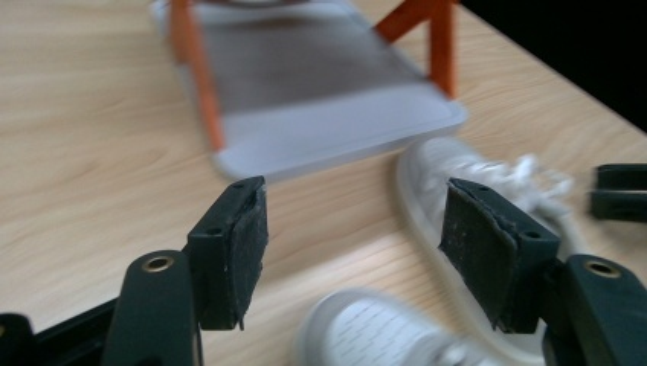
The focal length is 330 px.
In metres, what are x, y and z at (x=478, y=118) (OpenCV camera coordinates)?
(0.162, -0.068, 0.345)

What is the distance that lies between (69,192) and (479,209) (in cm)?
22.9

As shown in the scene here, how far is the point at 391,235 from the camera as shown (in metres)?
0.230

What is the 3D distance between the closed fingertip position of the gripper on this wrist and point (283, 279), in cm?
10.1

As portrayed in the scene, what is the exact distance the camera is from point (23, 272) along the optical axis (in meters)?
0.170

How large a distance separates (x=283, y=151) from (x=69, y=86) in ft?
0.584

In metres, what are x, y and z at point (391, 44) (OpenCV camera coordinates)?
(0.080, -0.163, 0.389)

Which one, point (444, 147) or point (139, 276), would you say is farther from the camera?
point (444, 147)

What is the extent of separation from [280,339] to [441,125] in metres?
0.230

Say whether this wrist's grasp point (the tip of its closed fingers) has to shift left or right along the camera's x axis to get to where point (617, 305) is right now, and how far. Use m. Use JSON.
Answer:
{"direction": "right", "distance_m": 0.038}

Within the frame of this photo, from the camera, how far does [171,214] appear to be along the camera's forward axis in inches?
8.18

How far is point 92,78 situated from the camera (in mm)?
269

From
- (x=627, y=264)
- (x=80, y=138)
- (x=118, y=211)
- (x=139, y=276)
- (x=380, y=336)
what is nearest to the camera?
(x=139, y=276)

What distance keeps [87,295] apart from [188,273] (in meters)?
0.147

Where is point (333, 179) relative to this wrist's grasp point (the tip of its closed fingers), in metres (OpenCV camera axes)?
(-0.002, -0.011, 0.139)

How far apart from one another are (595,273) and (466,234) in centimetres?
3.2

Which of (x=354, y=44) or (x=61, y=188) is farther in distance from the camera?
(x=354, y=44)

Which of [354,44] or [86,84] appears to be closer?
[86,84]

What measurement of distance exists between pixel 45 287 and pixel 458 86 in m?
0.400

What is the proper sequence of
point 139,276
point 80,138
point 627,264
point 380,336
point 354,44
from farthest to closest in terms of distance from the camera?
point 354,44 → point 627,264 → point 80,138 → point 380,336 → point 139,276

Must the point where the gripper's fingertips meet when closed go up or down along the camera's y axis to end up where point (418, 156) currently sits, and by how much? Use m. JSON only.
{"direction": "up", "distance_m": 0.027}

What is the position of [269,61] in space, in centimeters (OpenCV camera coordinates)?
(-5.3, -11.8, 32.1)

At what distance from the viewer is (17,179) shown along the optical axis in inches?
7.92

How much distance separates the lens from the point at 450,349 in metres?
0.136

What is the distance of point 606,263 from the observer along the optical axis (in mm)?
63

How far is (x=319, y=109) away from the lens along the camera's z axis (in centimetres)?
28.9

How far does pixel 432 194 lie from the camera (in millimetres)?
215
